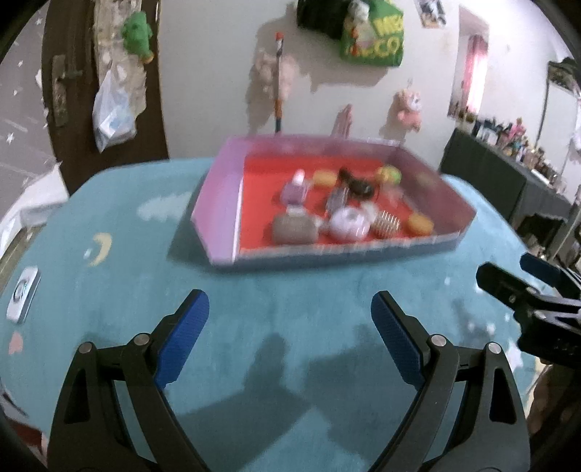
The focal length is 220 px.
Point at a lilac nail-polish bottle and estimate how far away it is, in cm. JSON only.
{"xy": [295, 191], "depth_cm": 30.2}
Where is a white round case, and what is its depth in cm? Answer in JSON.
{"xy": [348, 223], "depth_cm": 24.1}
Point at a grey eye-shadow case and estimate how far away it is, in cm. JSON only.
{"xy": [293, 228], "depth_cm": 23.5}
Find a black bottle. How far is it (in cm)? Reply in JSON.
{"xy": [358, 184], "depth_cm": 32.5}
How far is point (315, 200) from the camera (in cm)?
32.0
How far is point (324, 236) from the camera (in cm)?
25.9
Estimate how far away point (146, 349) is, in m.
0.061
